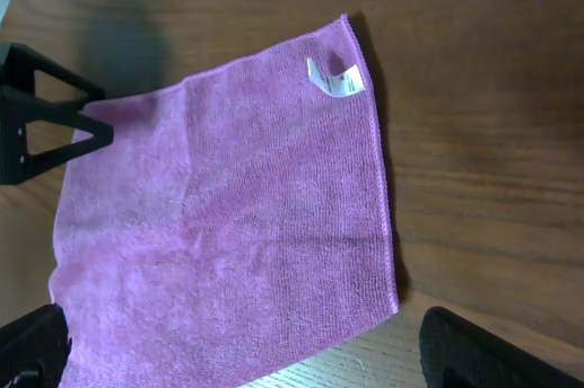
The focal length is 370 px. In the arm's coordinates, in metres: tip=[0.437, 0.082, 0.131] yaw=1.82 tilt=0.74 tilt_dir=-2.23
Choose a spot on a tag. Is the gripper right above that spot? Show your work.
Tag: pixel (338, 80)
Going straight down, the gripper lands at: (350, 290)
Offset right in the image ≈ -0.004 m
Offset up in the image ≈ 0.125 m
Image right, in the arm's axes = (cos(yaw), sin(yaw)) = (cos(1.82), sin(1.82)) = (-0.247, 0.969)
Image up, in the arm's axes = (-sin(yaw), cos(yaw)) = (-0.969, -0.247)
Move = offset right × image right + offset up × image up = -0.004 × (-0.247, 0.969) + 0.125 × (-0.969, -0.247) = (-0.120, -0.035) m
New position = tip + move = (0.437, 0.082) + (-0.120, -0.035) = (0.317, 0.047) m
Length of the move = √((-0.120)² + (-0.035)²) = 0.125 m
Lined up (within 0.02 m)? 0.125 ≥ 0.02, so no
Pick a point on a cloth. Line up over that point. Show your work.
Cloth: pixel (220, 225)
Going straight down, the gripper lands at: (350, 290)
Offset right in the image ≈ -0.088 m
Offset up in the image ≈ 0.039 m
Image right, in the arm's axes = (cos(yaw), sin(yaw)) = (cos(1.82), sin(1.82)) = (-0.247, 0.969)
Image up, in the arm's axes = (-sin(yaw), cos(yaw)) = (-0.969, -0.247)
Move = offset right × image right + offset up × image up = -0.088 × (-0.247, 0.969) + 0.039 × (-0.969, -0.247) = (-0.016, -0.095) m
New position = tip + move = (0.437, 0.082) + (-0.016, -0.095) = (0.421, -0.013) m
Length of the move = √((-0.016)² + (-0.095)²) = 0.096 m
Lined up before the move (within 0.02 m)? 0.096 ≥ 0.02, so no
